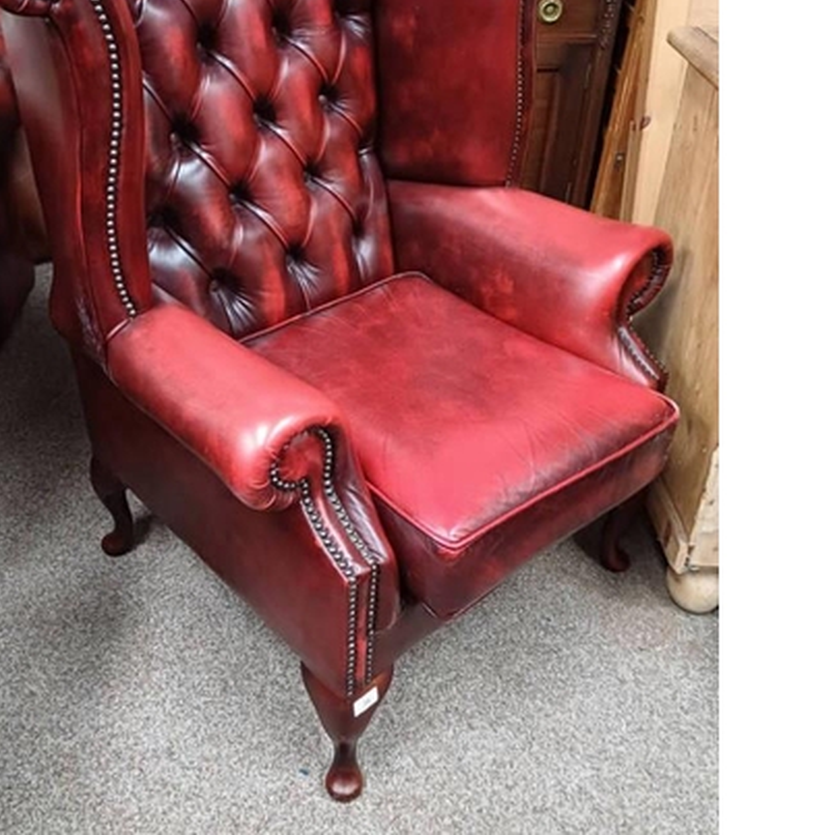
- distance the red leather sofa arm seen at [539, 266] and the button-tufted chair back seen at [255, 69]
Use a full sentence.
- In the real scene, the red leather sofa arm seen at [539, 266] and the button-tufted chair back seen at [255, 69] are separated by 0.42 m, point to point.
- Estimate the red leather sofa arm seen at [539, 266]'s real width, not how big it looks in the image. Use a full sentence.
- The physical width of the red leather sofa arm seen at [539, 266] comes out to 0.16 m.
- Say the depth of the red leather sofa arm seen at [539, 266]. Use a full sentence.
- Along the camera's viewing axis, the red leather sofa arm seen at [539, 266] is 1.67 m out.
